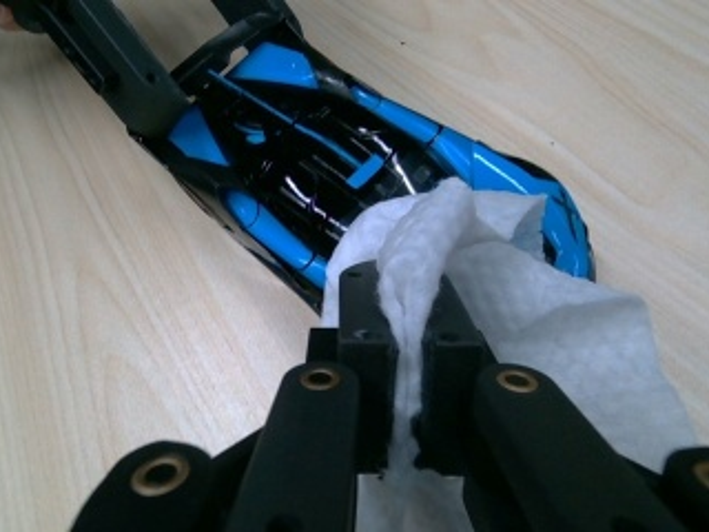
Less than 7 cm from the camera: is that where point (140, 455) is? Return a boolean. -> True
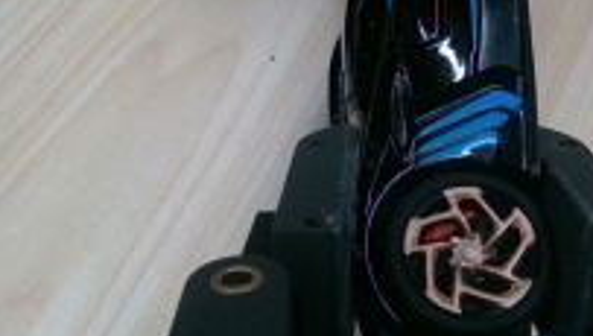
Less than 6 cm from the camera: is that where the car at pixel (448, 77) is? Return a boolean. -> False
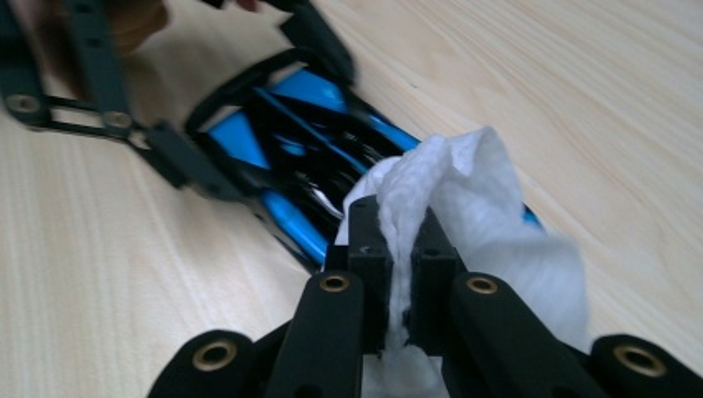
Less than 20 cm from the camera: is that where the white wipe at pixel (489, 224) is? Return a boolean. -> True
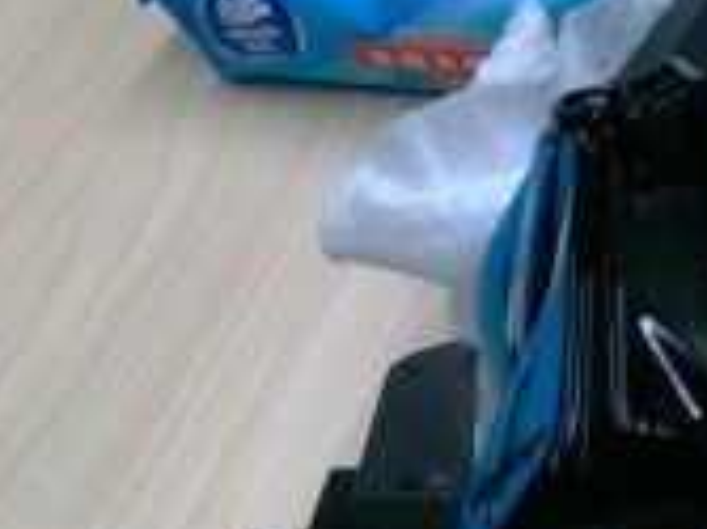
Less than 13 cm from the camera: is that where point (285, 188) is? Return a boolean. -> False
